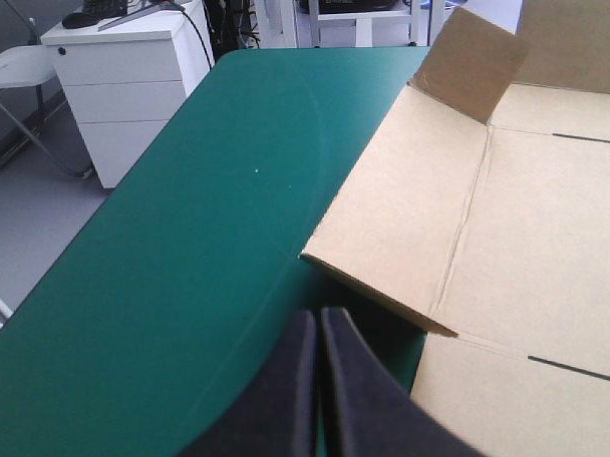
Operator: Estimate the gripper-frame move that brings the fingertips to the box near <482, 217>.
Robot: 5.5 in right / 2.9 in down / 11.0 in forward
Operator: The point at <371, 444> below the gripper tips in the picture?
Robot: yes
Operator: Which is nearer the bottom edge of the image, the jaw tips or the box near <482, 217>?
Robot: the jaw tips
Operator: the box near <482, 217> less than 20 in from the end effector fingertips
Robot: yes
